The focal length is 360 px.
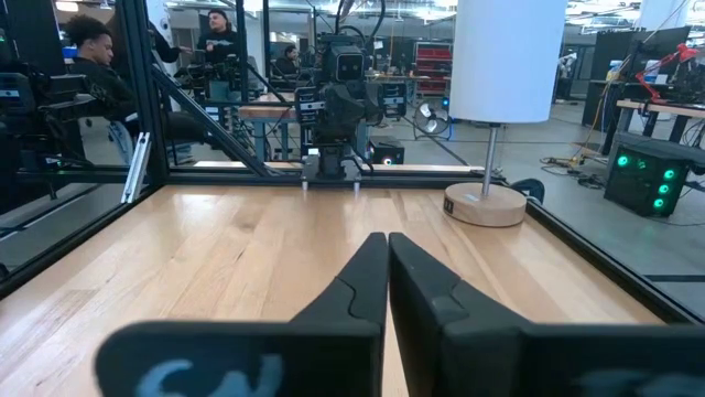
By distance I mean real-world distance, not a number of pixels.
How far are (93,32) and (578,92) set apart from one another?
5.452 m

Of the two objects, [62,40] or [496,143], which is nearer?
[496,143]

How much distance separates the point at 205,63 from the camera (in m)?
1.995

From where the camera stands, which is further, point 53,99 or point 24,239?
point 24,239

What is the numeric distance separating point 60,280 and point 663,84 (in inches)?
172.13

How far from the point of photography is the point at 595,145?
4.514m

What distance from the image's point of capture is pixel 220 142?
2.413 ft

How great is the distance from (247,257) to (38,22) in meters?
3.187

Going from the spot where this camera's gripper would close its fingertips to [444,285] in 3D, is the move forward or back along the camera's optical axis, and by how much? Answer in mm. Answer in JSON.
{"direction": "back", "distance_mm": 37}

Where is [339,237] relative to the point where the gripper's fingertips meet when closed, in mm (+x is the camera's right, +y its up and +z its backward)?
(-26, -41, -433)

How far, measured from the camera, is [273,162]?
0.902 m

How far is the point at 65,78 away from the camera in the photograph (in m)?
0.703

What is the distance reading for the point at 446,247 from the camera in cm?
52.4

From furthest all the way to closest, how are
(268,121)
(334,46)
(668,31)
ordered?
1. (668,31)
2. (268,121)
3. (334,46)

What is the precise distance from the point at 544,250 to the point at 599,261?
0.068m

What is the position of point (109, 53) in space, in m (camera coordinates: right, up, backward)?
(-1.428, 0.859, -2.103)

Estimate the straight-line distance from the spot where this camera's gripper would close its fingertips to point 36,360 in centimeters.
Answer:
36.9

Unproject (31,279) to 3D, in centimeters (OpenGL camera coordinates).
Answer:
(-38.1, -9.7, -42.3)

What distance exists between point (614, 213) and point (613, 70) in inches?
70.84

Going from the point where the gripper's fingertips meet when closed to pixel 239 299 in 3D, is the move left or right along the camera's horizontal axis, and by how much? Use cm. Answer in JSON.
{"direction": "left", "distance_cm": 13.3}

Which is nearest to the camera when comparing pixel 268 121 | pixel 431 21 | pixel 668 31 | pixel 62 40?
pixel 268 121

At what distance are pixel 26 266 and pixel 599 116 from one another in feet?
17.567

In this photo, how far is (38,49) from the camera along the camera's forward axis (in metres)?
2.515

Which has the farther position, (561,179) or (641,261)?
(561,179)

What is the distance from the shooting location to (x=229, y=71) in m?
2.167

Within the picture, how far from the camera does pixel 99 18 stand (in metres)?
2.306

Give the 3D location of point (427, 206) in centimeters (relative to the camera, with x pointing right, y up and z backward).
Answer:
(14.8, -1.6, -67.5)
